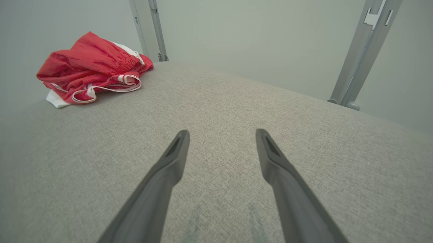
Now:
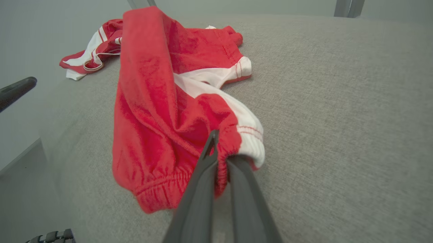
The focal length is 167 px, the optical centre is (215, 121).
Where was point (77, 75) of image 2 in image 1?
[60, 101]
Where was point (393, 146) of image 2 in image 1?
out of view
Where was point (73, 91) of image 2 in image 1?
[48, 121]
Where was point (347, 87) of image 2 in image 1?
[393, 214]
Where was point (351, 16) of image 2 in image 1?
[345, 102]
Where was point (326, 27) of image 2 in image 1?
[347, 123]
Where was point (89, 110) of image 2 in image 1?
[61, 158]
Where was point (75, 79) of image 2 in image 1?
[56, 106]
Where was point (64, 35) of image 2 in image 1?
[60, 49]
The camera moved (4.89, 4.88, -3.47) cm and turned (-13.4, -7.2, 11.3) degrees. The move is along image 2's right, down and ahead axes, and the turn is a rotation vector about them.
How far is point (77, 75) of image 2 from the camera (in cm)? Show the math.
In image 1: (60, 101)
Lens distortion: too large to triangulate
Depth by eye ≈ 37.3 cm
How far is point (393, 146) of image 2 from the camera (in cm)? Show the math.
In image 1: out of view, so can't triangulate
Depth by eye ≈ 11.6 cm
